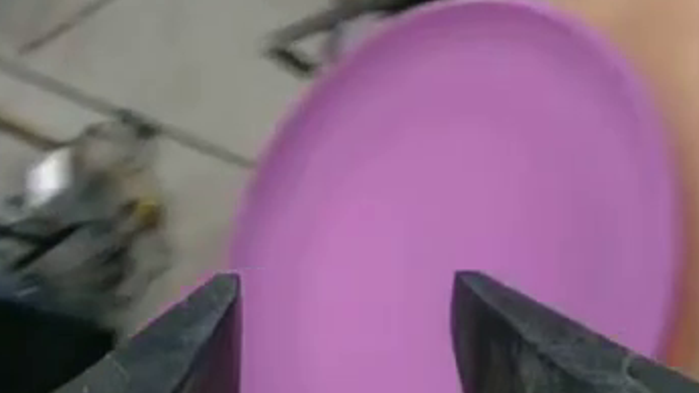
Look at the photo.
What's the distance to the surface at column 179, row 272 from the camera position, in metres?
Roughly 2.156 m.
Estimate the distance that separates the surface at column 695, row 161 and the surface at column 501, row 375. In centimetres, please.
Just about 14.0 cm.
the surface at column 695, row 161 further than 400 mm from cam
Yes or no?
no
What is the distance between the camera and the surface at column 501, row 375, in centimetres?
Its depth is about 9.0 cm.
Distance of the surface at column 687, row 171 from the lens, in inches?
7.8 in, roughly.
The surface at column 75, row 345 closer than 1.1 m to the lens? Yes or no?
no
